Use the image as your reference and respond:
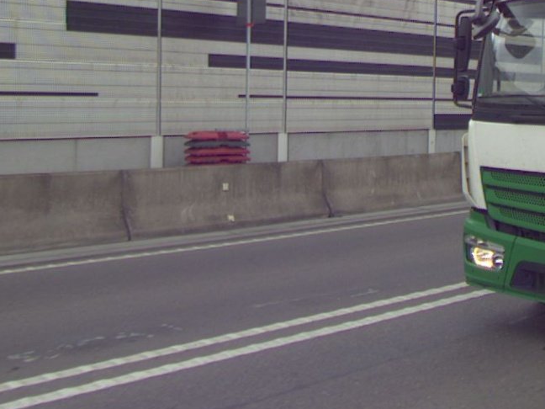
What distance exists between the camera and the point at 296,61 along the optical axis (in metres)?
13.9

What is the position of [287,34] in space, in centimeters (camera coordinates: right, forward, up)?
(25, 1372, 272)

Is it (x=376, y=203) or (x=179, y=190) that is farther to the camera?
(x=376, y=203)

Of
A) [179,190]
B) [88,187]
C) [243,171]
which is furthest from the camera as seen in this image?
[243,171]

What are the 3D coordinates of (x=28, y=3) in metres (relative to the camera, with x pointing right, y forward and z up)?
(-3.18, 10.73, 2.51)

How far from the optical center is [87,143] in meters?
11.6

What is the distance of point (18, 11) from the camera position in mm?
10613

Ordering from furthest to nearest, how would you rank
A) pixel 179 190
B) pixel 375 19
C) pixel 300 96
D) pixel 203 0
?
1. pixel 375 19
2. pixel 300 96
3. pixel 203 0
4. pixel 179 190

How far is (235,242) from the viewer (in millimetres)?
10020

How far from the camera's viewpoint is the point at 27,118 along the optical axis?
10919mm

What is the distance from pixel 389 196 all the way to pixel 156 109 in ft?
13.3

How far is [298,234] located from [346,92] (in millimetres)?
4720

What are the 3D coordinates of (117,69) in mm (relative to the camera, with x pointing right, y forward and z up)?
(-2183, 11713, 1833)

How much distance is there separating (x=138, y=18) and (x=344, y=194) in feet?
13.2

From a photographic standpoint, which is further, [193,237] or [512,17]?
[193,237]

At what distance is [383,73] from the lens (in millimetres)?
15363

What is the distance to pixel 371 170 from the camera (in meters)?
13.4

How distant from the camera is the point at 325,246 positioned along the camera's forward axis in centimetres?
973

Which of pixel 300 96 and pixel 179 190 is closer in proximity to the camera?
pixel 179 190

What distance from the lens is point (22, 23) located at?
10.7 m

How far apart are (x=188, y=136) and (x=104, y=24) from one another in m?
2.13

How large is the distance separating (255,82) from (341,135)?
2.25m

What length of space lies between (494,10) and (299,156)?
8420mm
